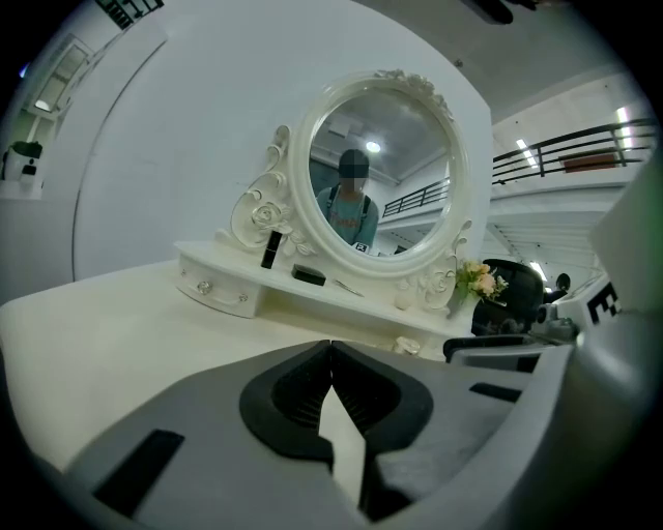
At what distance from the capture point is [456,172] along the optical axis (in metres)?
0.39

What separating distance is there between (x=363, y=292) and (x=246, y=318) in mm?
262

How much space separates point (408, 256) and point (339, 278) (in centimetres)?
20.2

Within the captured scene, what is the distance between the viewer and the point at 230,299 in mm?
240

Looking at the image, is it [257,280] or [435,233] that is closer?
[257,280]

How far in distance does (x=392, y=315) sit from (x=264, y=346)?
0.779ft

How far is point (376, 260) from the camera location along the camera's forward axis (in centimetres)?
37.6

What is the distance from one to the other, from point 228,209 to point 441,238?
22.56 inches

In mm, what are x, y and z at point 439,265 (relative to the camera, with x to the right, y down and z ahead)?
(318, 1, 406)

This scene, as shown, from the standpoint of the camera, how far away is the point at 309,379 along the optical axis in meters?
0.07

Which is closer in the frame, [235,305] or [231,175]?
[235,305]

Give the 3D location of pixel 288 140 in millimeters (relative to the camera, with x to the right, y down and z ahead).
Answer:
(-99, -293, 303)

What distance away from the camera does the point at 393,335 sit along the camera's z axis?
37.8cm

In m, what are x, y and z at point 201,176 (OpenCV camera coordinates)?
(-0.338, -0.232, 0.307)

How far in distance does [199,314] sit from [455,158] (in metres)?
0.79

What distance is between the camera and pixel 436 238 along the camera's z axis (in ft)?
1.32

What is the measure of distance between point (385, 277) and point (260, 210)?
0.34m

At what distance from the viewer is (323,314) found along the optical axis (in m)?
0.37

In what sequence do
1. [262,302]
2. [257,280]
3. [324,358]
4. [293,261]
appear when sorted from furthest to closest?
[293,261], [262,302], [257,280], [324,358]

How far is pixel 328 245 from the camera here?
0.35m

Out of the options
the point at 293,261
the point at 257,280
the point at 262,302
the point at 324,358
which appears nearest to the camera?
the point at 324,358

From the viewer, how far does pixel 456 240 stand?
1.314 ft

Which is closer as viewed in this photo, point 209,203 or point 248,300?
point 248,300
